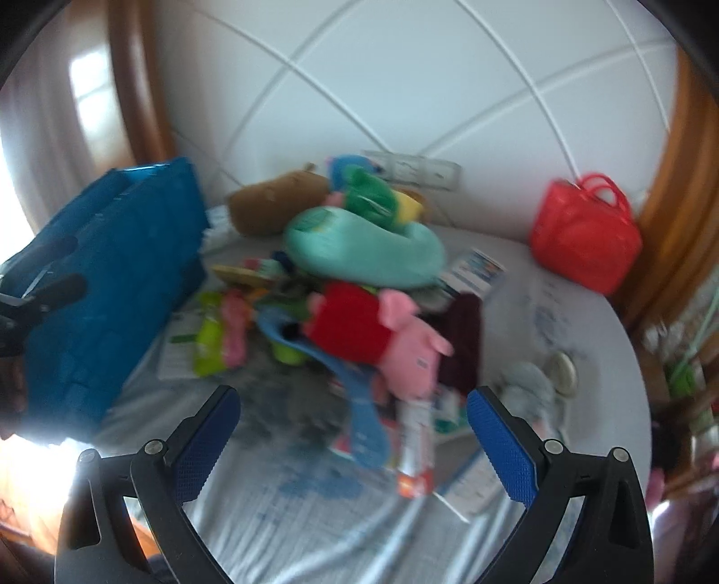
how much farther is the surface at (532, 219) compared to the surface at (157, 423)
A rough figure will do. Tell me briefly.
It's 11 inches farther away.
How far do you reckon the surface at (166, 124) is from the surface at (532, 219)? A rough figure will do. Tell me briefly.
Roughly 45 inches.
From this vantage point, how far off is the surface at (513, 123)? A rough figure will do. Tell me briefly.
Around 19 inches.
is the surface at (401, 123) closer than 40 inches to the camera
Yes or no?
yes
Is it the surface at (166, 124) or the surface at (522, 355) that's closer to the camera? Tell me briefly.
The surface at (522, 355) is nearer.
Is distance camera to the surface at (553, 359) smaller than 23 inches? Yes or no?
yes
